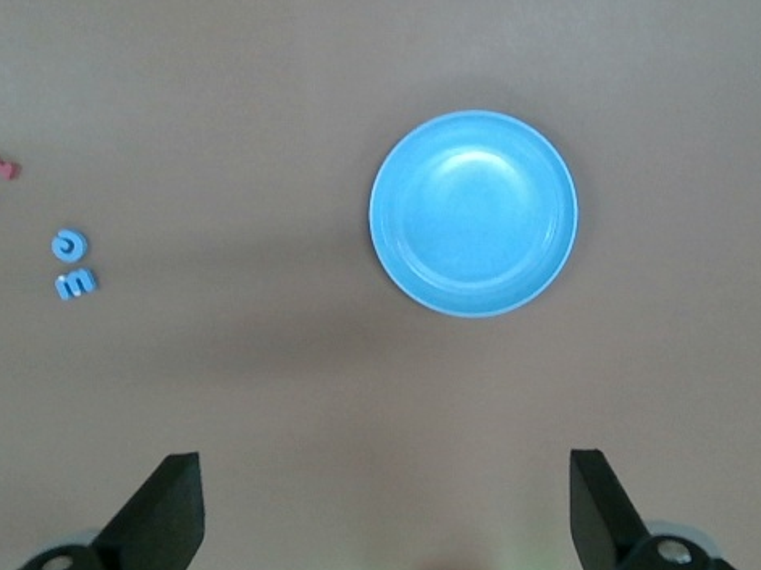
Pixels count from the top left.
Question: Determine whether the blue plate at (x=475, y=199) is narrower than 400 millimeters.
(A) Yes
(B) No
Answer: A

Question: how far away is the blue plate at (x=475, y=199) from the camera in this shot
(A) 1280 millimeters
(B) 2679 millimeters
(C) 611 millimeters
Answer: C

